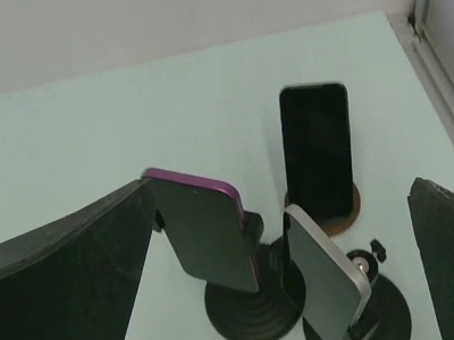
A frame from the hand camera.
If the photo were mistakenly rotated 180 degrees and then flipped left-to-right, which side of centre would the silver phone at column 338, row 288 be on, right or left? Right
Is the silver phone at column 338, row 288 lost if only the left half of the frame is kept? Yes
